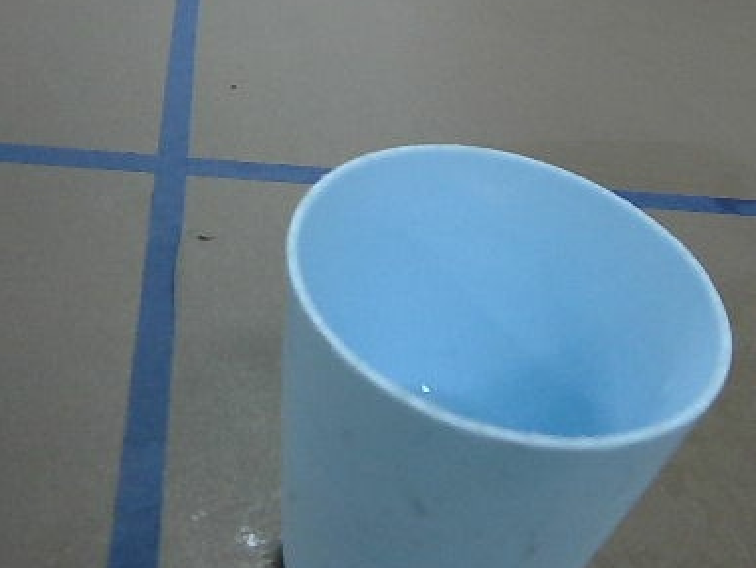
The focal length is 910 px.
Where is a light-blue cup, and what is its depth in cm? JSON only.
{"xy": [505, 343], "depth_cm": 20.6}
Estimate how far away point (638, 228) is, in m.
0.18
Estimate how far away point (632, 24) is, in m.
0.50
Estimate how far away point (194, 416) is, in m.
0.23
